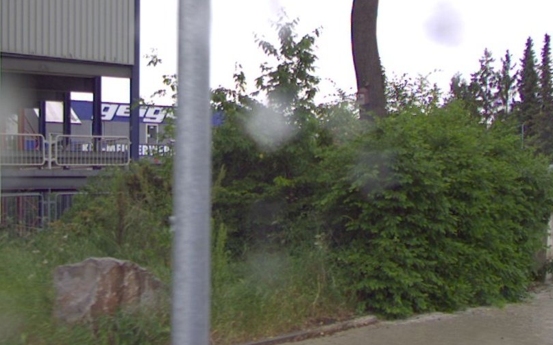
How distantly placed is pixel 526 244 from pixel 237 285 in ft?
15.9

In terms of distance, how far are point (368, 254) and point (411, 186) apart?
3.07 ft

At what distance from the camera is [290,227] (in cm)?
972

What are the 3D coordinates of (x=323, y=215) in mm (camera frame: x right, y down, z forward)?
(623, 574, 9670)

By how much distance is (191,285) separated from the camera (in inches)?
255

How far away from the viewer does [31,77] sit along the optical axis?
1965 cm

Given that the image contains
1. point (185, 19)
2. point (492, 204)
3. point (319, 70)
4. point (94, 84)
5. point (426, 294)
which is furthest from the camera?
point (94, 84)

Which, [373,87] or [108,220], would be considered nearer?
[108,220]

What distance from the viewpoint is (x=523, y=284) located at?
10.7m

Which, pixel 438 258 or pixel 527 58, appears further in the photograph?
pixel 527 58

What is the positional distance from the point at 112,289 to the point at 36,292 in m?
0.69

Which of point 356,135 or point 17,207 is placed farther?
point 17,207

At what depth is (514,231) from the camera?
10539 millimetres

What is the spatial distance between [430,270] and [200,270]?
311cm

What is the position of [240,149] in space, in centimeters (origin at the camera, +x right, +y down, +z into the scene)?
(-53, -33, 1010)

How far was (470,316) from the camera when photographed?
8.60m

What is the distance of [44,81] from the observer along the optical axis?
1988 cm

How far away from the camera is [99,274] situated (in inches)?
228

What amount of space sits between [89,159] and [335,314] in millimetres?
11957

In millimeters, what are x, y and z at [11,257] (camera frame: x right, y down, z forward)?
(-2756, 855, 6738)

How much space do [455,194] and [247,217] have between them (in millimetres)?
2844

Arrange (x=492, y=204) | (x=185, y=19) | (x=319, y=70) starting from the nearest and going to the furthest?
(x=185, y=19) → (x=492, y=204) → (x=319, y=70)

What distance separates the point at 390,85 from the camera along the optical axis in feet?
50.6
